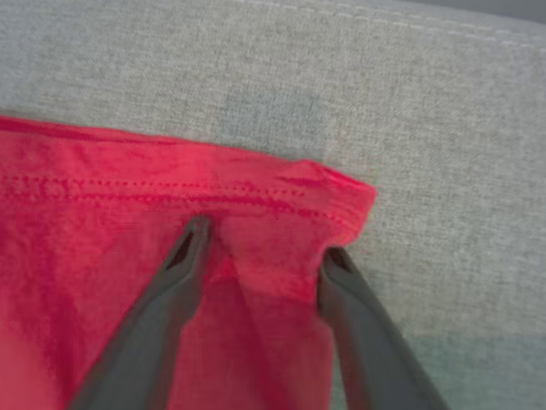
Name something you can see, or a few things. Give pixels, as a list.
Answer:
- garment [23,288]

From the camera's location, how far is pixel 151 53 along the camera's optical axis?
11.9cm

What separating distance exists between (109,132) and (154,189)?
0.029 m

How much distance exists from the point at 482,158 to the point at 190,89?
109 mm

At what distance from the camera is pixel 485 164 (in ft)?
0.386

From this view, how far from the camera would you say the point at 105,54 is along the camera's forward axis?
0.390 feet

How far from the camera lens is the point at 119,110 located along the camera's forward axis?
0.119 meters

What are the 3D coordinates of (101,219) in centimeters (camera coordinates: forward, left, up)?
(10.8, 6.1, -0.5)

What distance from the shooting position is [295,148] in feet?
0.380

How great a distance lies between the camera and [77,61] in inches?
4.69

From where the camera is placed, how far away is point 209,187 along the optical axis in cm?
11.7

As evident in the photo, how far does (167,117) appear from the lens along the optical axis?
11.9cm

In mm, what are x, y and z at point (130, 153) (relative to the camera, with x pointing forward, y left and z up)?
(118, 55, 20)
